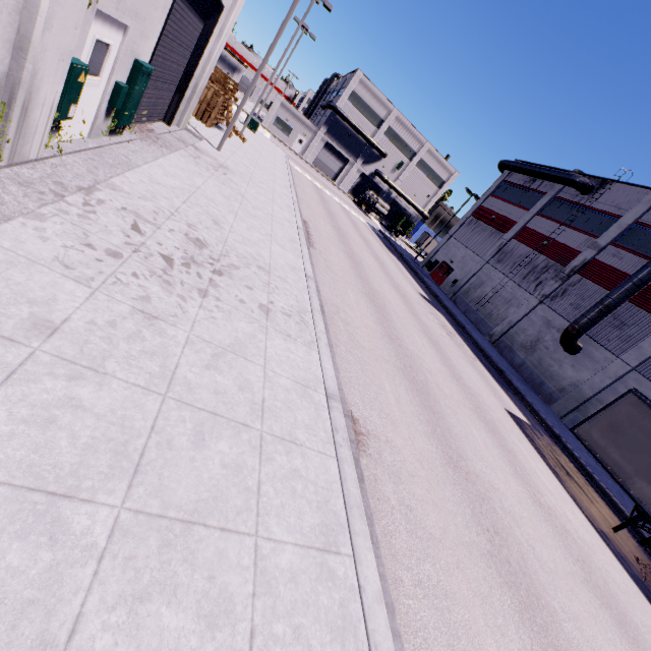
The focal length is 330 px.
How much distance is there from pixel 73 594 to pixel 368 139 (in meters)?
62.3

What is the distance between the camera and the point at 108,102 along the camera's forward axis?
7438 millimetres

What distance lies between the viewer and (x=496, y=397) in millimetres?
15305

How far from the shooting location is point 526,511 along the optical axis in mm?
8102

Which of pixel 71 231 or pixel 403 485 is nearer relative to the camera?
pixel 71 231

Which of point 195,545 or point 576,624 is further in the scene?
point 576,624

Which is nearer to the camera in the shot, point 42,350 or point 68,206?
point 42,350

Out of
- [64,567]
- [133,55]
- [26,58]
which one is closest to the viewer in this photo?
[64,567]

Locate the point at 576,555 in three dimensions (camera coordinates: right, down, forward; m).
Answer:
(6.17, 5.67, 8.01)

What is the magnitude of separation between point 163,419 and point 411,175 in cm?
6511

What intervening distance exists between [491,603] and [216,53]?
18.3 m

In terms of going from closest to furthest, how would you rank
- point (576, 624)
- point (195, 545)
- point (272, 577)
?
point (195, 545) < point (272, 577) < point (576, 624)

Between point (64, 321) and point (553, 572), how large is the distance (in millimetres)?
9719

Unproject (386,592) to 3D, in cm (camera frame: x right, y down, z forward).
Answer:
(71, 314, 383)

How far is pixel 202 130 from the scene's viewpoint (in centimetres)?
1661

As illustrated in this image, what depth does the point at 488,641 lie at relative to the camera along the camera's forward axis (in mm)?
4352

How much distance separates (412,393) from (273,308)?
4.72 meters

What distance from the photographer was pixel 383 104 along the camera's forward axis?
173ft

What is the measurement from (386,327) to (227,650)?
1059 centimetres

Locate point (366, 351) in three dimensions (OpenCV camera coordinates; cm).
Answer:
(117, 74, 923)

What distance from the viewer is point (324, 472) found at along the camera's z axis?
14.3ft

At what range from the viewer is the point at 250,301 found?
6543 mm

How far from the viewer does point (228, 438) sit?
379 centimetres
